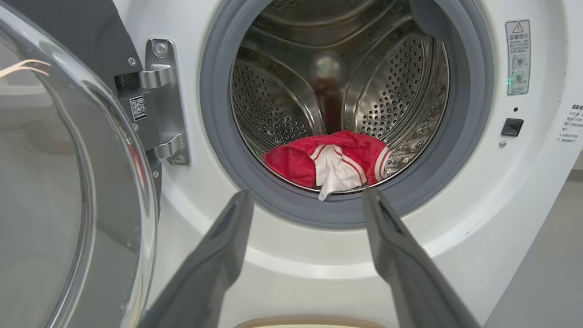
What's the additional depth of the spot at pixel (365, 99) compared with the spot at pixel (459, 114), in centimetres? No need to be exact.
That's about 29cm.
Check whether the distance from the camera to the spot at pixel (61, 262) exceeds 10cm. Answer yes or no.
Yes
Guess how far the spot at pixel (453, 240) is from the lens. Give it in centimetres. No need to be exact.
The camera is 37cm from the spot at pixel (453, 240).
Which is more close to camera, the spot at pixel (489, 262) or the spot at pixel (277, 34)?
Looks like the spot at pixel (489, 262).
